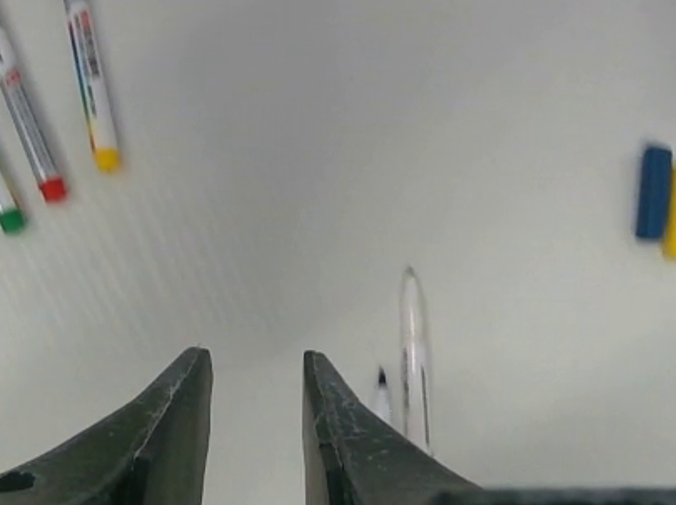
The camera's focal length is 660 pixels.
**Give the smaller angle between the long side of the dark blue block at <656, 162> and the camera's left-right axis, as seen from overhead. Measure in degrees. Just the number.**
81

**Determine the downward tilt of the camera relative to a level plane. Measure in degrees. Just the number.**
76

